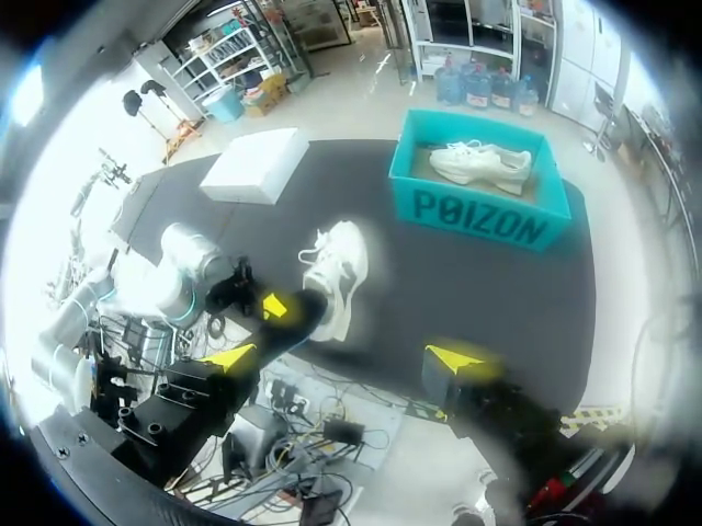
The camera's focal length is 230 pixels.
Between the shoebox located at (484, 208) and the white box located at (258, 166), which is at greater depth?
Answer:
The more distant is the white box.
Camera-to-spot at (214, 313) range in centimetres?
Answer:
That's 38.0 centimeters.
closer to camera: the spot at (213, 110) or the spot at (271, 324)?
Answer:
The spot at (271, 324) is closer to the camera.
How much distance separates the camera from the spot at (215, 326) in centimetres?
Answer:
I'd estimate 155.3 centimeters.
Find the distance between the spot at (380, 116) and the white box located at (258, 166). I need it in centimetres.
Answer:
Approximately 178.0 centimeters.
